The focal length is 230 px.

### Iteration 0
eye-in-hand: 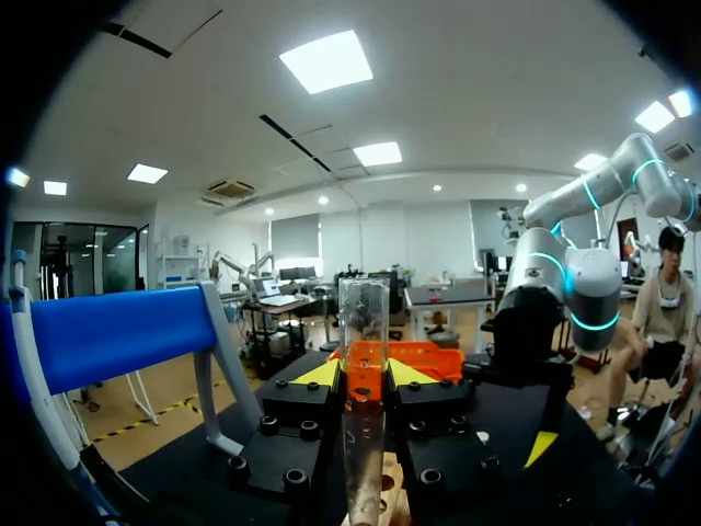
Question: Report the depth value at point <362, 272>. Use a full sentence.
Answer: Seen from the camera, point <362, 272> lies at a depth of 5.23 m.

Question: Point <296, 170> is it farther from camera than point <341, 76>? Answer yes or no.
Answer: Yes


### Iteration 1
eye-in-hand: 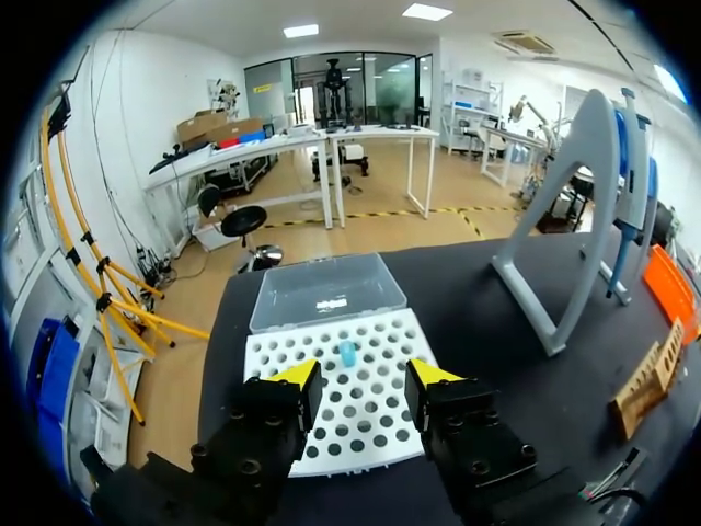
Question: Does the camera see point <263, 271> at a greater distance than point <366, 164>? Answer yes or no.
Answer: No

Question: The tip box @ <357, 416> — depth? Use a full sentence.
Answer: The z-distance from the camera to the tip box @ <357, 416> is 0.12 m.

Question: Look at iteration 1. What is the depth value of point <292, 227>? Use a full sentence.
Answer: Point <292, 227> lies at roughly 1.88 m from the camera.

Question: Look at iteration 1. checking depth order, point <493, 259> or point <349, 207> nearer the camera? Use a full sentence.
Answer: Of point <493, 259> and point <349, 207>, the one in front from the camera's view is point <493, 259>.

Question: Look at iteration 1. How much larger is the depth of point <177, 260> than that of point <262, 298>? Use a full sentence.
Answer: The front-to-back separation from point <262, 298> back to point <177, 260> is 1.41 m.

